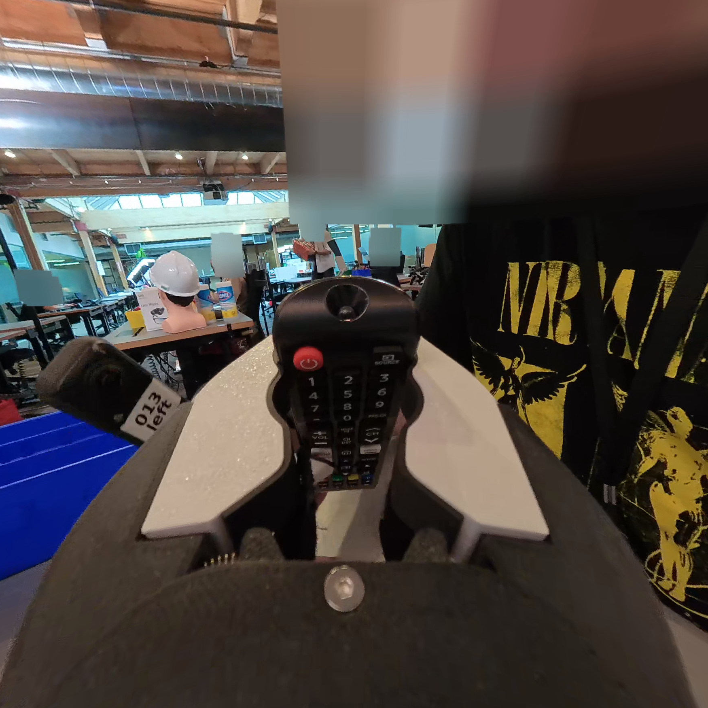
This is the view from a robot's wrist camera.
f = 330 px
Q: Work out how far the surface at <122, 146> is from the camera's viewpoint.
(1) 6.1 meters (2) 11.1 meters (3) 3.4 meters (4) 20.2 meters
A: 3
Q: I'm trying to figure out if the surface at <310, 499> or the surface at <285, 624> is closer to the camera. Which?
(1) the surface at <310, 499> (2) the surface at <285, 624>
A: 2
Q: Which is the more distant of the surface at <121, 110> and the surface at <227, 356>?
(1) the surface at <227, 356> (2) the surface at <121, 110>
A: 2
